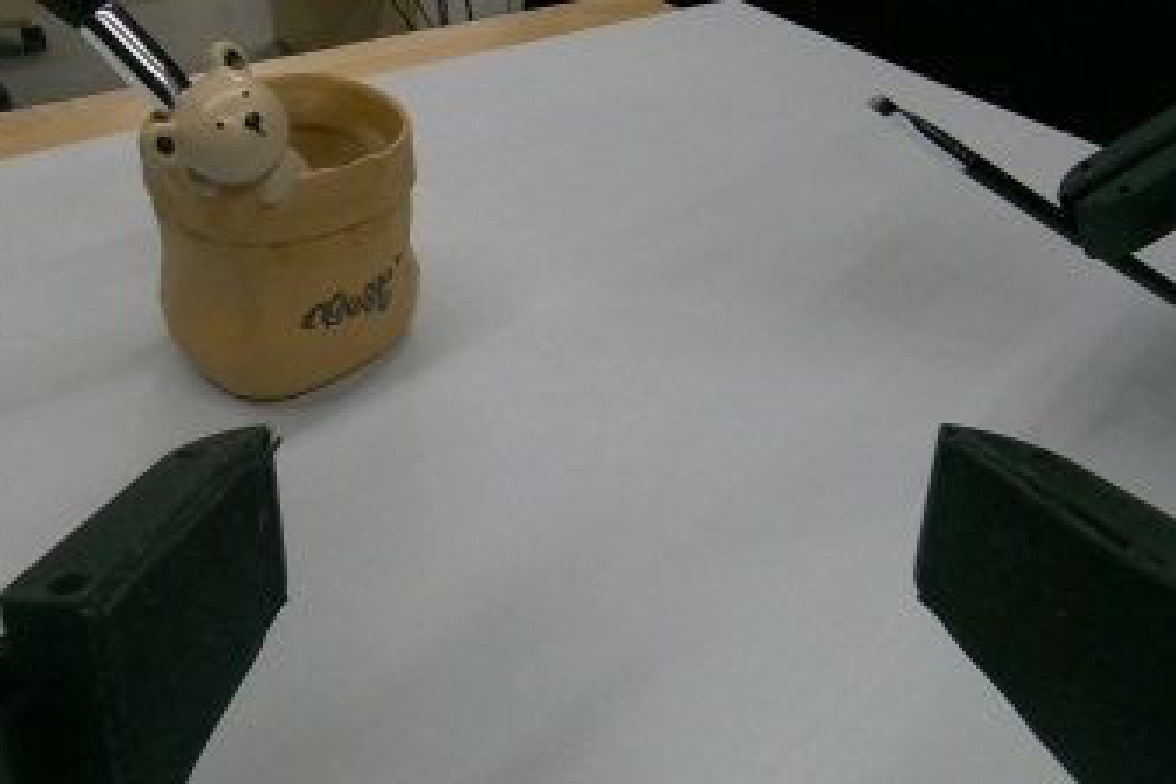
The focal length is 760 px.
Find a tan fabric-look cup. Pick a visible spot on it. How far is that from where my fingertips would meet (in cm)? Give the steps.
Where the fingertips would meet: pixel (587, 470), depth ≈ 11.4 cm
Tan fabric-look cup: pixel (288, 274), depth ≈ 21.9 cm
Ahead = object depth - fingertip depth = 21.9 - 11.4 = 10.5 cm
Right of the fingertips ≈ -7.7 cm
Down from the fingertips ≈ -5.0 cm
Distance = √(ahead² + right² + down²) = √(10.5² + (-7.7)² + (-5.0)²) = 13.9 cm
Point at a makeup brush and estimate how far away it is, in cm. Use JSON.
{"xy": [120, 43], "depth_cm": 20.5}
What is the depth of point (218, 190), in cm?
19.7
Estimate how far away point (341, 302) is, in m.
0.234
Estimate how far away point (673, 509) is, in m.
0.235
